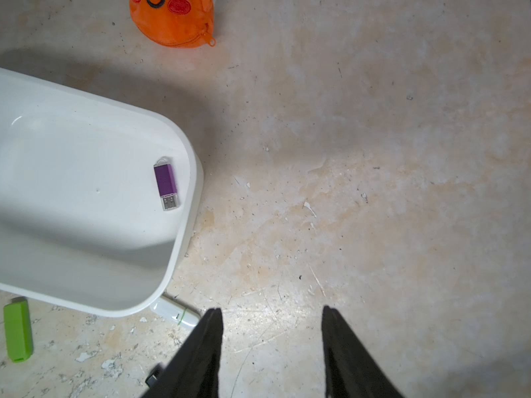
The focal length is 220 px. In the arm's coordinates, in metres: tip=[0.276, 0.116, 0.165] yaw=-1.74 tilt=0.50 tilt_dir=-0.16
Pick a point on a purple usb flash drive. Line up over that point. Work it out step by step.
Purple usb flash drive: pixel (163, 170)
Where the gripper would land: (263, 250)
Error right in the image ≈ -0.110 m
Error up in the image ≈ 0.081 m
Image right, in the arm's axes = (cos(yaw), sin(yaw)) = (cos(-1.74), sin(-1.74)) = (-0.168, -0.986)
Image up, in the arm's axes = (-sin(yaw), cos(yaw)) = (0.986, -0.168)
Move = error right · image right + error up · image up = -0.110 · (-0.168, -0.986) + 0.081 · (0.986, -0.168) = (0.098, 0.095) m
Target = tip + move = (0.276, 0.116) + (0.098, 0.095) = (0.374, 0.211) m
Distance to move = √(0.098² + 0.095²) = 0.136 m
Lined up to begin with (within 0.02 m)? 0.136 ≥ 0.02, so no
